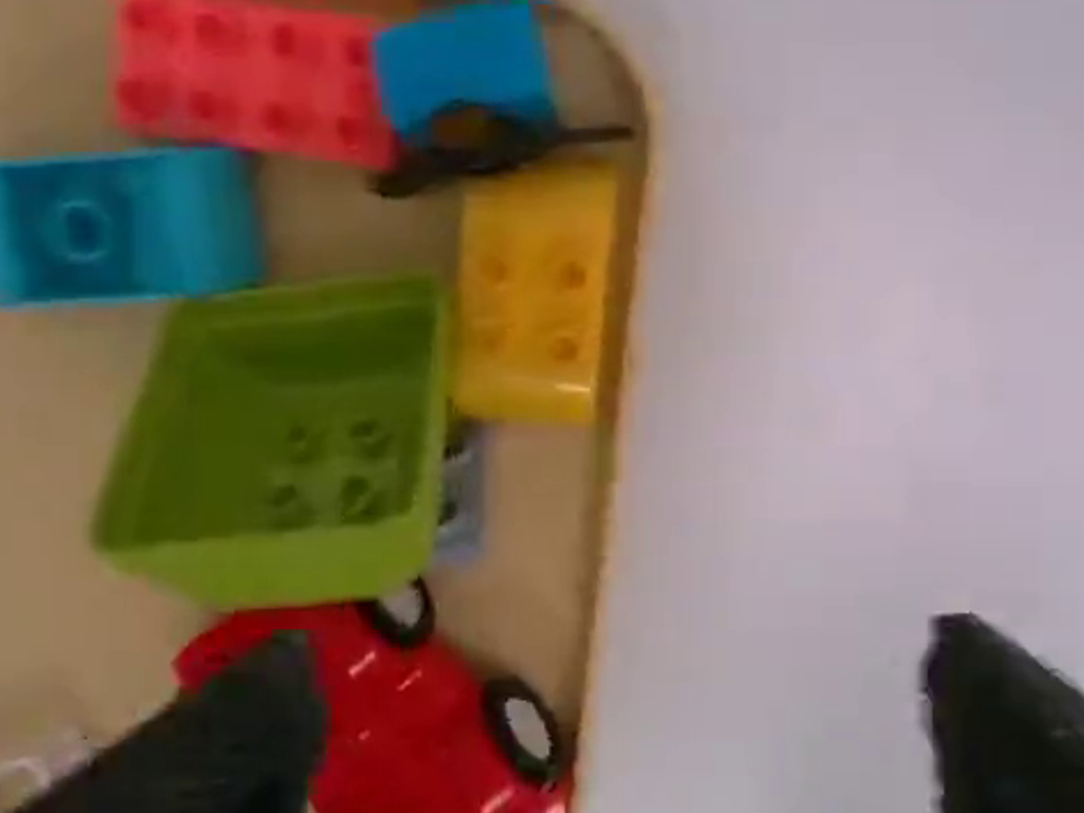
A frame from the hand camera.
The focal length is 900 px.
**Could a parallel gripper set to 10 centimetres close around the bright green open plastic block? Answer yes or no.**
yes

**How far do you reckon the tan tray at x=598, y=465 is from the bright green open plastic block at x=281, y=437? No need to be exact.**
roughly 7 centimetres

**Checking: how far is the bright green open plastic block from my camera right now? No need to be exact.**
roughly 19 centimetres

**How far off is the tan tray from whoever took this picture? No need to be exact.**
roughly 22 centimetres

